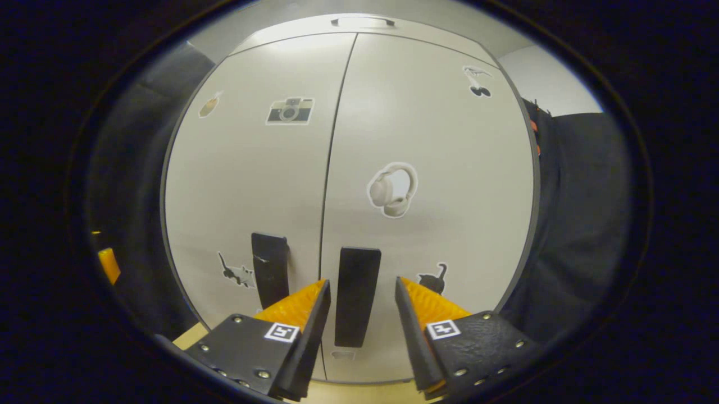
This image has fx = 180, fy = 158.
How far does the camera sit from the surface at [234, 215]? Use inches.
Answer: approx. 5.0 inches
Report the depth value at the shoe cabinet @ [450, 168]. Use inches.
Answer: approx. 4.9 inches
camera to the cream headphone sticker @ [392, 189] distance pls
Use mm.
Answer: approx. 126 millimetres
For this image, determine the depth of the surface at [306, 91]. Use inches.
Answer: approx. 4.7 inches
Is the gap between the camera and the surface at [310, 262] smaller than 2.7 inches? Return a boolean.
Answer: false
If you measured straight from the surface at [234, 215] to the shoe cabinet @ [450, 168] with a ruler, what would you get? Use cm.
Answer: approx. 18.1 centimetres
